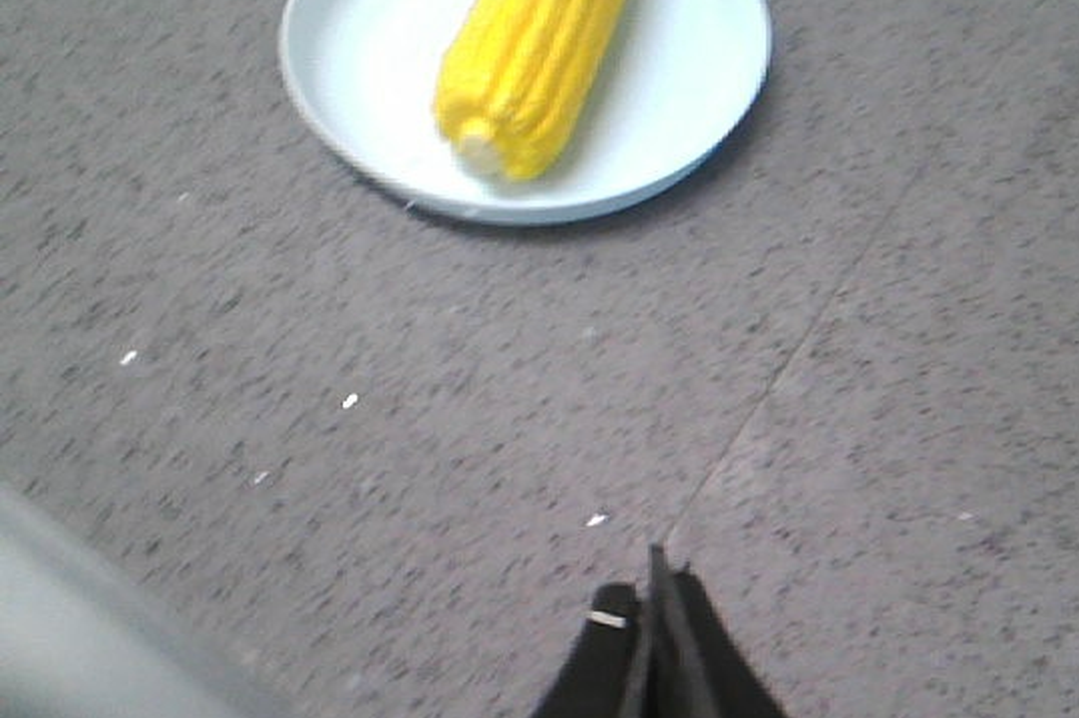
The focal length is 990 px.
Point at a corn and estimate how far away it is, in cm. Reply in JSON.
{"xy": [536, 47], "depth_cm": 33.8}
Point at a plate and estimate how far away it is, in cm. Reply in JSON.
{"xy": [694, 79], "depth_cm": 39.6}
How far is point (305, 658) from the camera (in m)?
0.273
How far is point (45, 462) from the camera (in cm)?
29.9
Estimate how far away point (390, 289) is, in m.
0.339
